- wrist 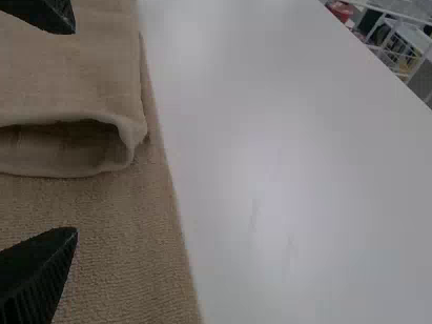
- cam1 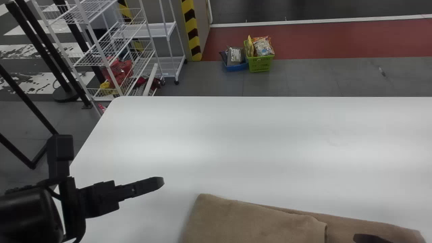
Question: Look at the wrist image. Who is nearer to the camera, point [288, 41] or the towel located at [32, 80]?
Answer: The towel located at [32, 80] is closer.

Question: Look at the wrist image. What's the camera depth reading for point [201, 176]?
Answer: It's about 33.3 cm away.

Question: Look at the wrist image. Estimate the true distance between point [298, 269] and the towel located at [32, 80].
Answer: About 24.7 cm, straight-line.

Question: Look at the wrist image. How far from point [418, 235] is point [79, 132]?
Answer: It comes to 29.7 cm.

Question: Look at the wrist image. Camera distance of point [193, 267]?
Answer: It's 27.1 cm away.

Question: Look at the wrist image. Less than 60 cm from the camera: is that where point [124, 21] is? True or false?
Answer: true

